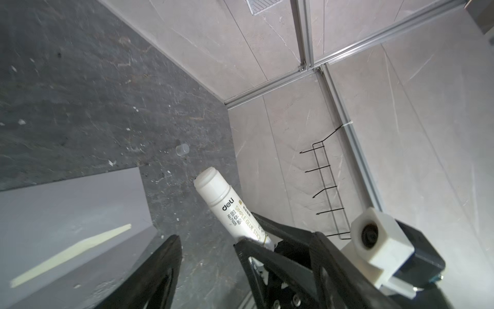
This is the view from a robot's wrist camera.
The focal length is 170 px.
Query: If the pale cream strip were pushed sideways toward the image's middle, would it go left or right?
Options: left | right
Result: right
Query: If the camera turned away from the pale cream strip by mistake, from which edge of the view would the pale cream strip leave, right or left?
Options: right | left
Result: left
